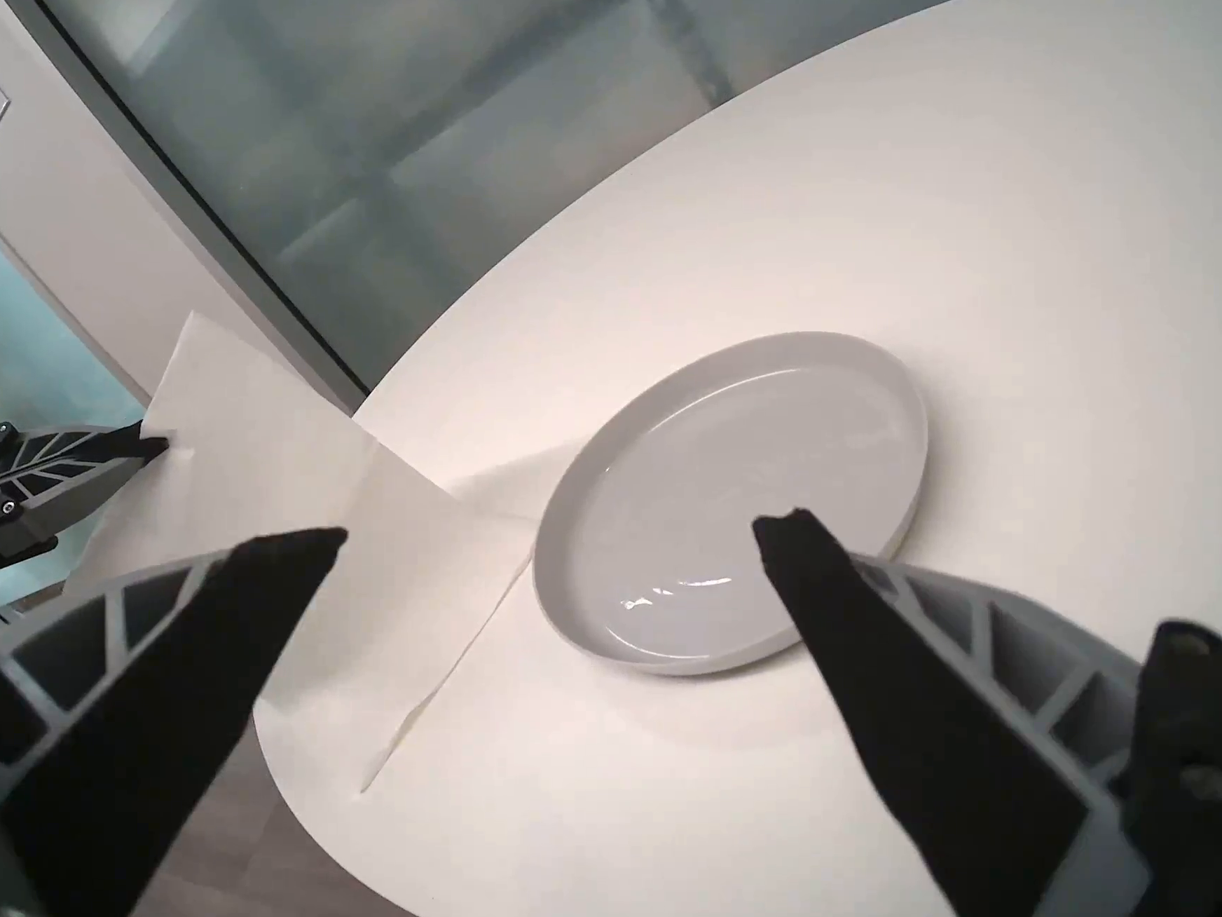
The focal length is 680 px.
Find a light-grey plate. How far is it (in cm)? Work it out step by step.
Pixel: (648, 574)
Edges: (578, 645), (890, 355)
Span in pixels = sqrt((890 - 578)^2 + (645 - 355)^2) = 426 px
Actual span ≈ 18.0 cm
Distance = focal length * actual span / span in pixels = 680 * 18.0 / 426 = 28.7 cm
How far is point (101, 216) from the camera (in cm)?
126.6
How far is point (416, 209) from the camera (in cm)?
120.4
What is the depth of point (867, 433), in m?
0.276
